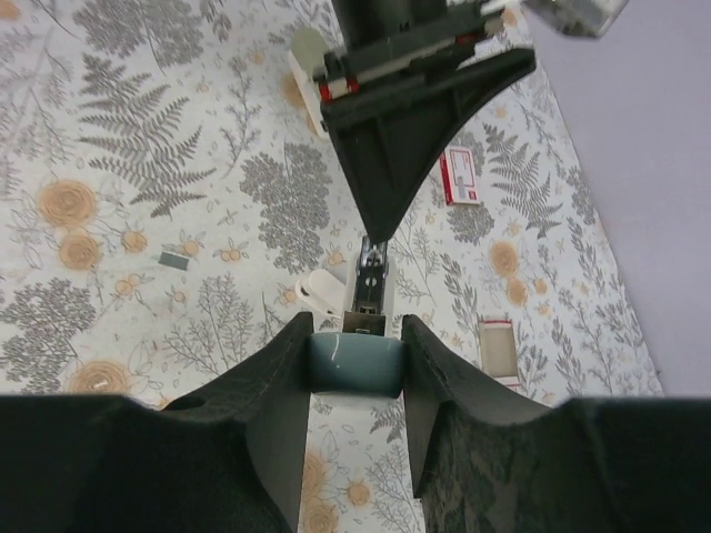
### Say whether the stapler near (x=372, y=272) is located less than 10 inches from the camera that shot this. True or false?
true

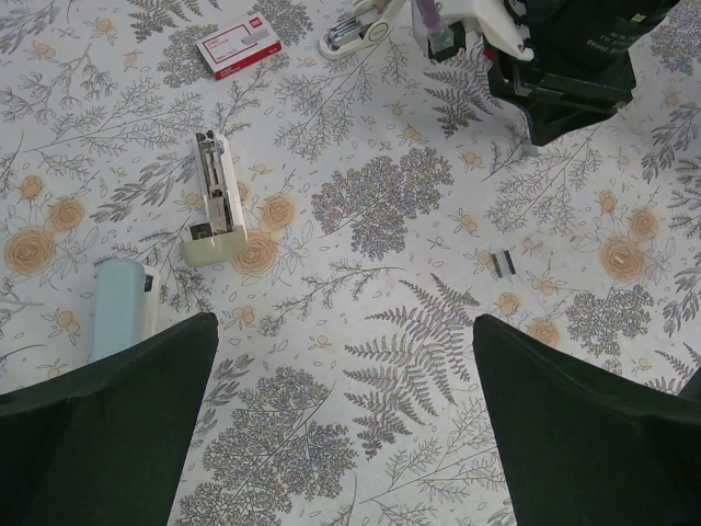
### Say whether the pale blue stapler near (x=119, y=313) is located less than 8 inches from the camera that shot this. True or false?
false

